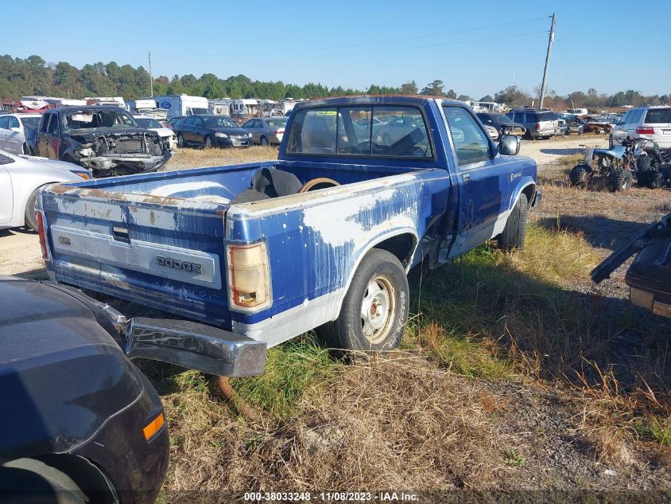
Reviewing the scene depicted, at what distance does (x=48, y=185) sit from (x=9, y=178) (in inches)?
178

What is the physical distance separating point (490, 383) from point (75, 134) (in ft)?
35.1

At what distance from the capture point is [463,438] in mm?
2985

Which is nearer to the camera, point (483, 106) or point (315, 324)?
point (315, 324)

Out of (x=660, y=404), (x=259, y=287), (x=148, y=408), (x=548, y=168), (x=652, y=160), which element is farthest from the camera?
(x=548, y=168)

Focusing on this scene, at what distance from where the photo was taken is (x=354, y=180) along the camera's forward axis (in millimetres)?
4836

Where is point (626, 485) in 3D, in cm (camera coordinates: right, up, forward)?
(151, -121, 272)

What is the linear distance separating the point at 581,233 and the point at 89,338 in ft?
22.4

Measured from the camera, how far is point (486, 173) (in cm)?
494

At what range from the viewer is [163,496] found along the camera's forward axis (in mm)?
2615

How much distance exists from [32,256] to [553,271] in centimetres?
629

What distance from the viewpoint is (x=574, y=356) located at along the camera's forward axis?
155 inches

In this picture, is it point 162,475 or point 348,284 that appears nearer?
point 162,475

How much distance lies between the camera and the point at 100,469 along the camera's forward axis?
1.87 metres

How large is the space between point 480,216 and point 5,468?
166 inches

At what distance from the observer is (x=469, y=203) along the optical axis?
4.64m

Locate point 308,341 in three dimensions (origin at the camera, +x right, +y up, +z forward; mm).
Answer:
(-190, -642, 3748)

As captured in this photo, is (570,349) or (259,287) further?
(570,349)

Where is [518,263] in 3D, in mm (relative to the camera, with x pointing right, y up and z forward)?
(2049, -133, 5865)

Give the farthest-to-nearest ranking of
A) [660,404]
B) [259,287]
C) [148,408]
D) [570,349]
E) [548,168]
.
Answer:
[548,168] → [570,349] → [660,404] → [259,287] → [148,408]

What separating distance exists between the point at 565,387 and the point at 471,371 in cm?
63

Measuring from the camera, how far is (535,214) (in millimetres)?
8940

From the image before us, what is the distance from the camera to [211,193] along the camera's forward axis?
478 centimetres
